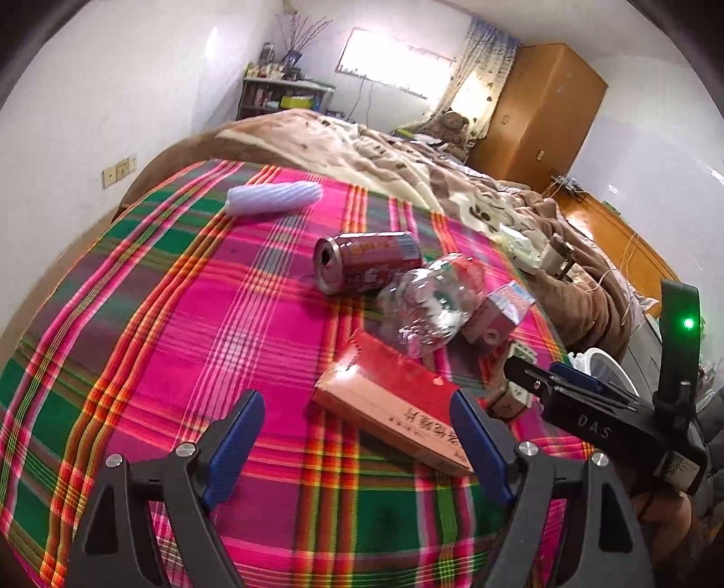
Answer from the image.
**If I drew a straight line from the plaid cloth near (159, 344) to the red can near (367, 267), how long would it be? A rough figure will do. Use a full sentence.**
A string stretched from the plaid cloth near (159, 344) to the red can near (367, 267) would measure 161 millimetres.

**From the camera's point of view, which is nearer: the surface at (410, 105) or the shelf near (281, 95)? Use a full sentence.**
Between the surface at (410, 105) and the shelf near (281, 95), the lens is nearest to the shelf near (281, 95).

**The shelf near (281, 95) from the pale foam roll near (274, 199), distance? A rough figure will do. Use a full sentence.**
The real-world distance between the shelf near (281, 95) and the pale foam roll near (274, 199) is approximately 2315 millimetres.

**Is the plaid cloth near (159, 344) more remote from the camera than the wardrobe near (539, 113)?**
no

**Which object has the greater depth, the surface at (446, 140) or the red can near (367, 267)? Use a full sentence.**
Comparing how far the surface at (446, 140) and the red can near (367, 267) are from the camera, the farther is the surface at (446, 140).

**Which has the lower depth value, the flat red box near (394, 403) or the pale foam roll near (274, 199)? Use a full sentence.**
Of the two, the flat red box near (394, 403) and the pale foam roll near (274, 199), the one nearest the camera is the flat red box.

